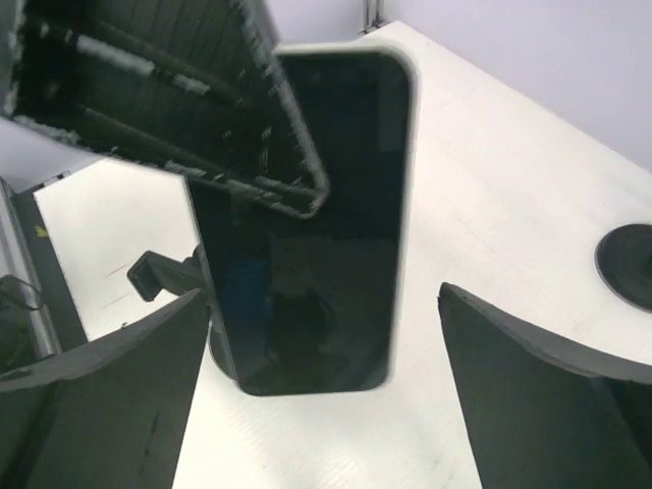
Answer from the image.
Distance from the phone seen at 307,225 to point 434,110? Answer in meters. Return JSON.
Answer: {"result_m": 0.551}
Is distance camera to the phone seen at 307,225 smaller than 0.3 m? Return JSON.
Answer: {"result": true}
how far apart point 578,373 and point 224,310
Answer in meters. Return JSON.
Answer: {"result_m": 0.119}
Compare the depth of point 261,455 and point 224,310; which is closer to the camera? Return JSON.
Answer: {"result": "point 224,310"}
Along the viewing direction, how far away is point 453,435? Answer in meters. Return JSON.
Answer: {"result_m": 0.370}
